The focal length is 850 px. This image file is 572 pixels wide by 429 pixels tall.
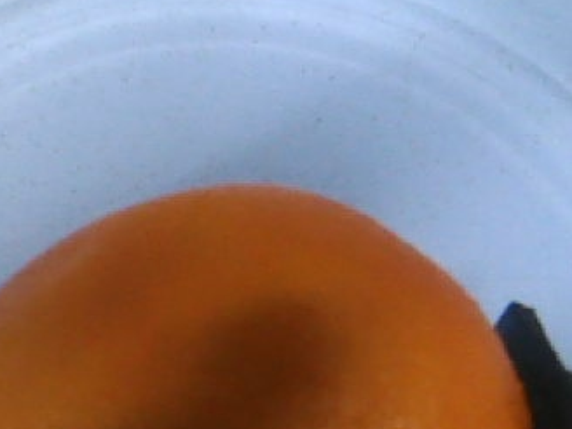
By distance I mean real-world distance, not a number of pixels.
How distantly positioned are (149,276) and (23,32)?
95 millimetres

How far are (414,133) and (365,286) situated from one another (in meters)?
0.088

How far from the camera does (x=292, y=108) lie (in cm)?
17.4

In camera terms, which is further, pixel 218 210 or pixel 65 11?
pixel 65 11

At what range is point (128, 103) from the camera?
169 mm

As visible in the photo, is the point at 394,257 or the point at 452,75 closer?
the point at 394,257

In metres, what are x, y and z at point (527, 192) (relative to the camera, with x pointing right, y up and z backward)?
(0.048, 0.004, -0.173)

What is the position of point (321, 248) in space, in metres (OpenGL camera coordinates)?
(0.004, -0.004, -0.095)

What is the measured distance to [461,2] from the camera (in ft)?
0.569

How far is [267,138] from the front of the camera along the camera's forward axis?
0.564ft

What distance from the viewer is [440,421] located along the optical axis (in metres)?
0.086

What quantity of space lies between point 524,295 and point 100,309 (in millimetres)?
102

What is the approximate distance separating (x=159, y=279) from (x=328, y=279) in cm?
1.8

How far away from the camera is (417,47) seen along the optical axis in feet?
0.579

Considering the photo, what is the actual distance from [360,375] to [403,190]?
90mm

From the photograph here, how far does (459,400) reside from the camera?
0.089 m

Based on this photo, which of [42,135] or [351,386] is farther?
[42,135]

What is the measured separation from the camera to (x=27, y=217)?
160 mm

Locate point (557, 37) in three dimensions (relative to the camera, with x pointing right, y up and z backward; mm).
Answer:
(53, 34, -170)

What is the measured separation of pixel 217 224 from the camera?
9.6 centimetres
